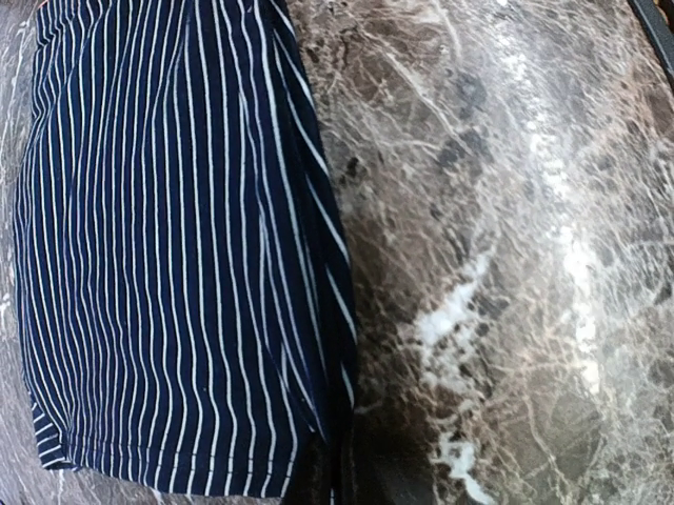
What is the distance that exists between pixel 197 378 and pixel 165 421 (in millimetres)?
28

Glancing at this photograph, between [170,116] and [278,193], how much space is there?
0.169ft

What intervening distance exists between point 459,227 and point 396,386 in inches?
1.76

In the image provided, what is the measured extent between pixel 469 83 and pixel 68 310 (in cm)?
17.7

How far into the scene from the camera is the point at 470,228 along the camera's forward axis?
84mm

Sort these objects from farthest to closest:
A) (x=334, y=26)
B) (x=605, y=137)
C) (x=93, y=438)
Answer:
(x=93, y=438) > (x=334, y=26) > (x=605, y=137)

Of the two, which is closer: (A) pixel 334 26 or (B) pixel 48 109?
(A) pixel 334 26

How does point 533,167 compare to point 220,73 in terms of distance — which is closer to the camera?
point 533,167

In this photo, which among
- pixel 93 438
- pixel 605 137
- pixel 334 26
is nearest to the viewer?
pixel 605 137

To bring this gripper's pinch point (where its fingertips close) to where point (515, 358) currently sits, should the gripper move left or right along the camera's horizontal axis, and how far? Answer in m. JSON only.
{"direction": "right", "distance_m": 0.045}

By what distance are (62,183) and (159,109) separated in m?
0.070

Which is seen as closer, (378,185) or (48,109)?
(378,185)

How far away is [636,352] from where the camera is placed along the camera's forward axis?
0.222ft

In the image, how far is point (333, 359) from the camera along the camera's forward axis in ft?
0.304

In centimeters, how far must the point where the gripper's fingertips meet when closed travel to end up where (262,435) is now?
2.5

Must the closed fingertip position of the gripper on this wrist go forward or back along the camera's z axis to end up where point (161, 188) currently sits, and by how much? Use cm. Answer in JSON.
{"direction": "forward", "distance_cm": 1.8}

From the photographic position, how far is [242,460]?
4.14 inches

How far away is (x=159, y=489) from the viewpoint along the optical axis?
0.119 m

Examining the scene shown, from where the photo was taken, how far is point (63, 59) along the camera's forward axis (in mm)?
135

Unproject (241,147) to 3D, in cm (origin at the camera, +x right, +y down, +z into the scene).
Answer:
(-2.5, -3.1, 10.0)

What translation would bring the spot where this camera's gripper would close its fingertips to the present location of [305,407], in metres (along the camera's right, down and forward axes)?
(-0.009, -0.011, 0.003)

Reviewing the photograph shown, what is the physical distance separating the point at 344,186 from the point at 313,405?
60 mm

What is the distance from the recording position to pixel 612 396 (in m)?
0.070

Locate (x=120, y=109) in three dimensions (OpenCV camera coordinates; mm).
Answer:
(-82, -57, 119)

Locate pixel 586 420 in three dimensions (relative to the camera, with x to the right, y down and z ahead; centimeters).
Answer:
(6.9, 4.5, 7.2)

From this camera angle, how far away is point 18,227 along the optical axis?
0.491 ft

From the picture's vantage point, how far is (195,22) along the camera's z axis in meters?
0.105
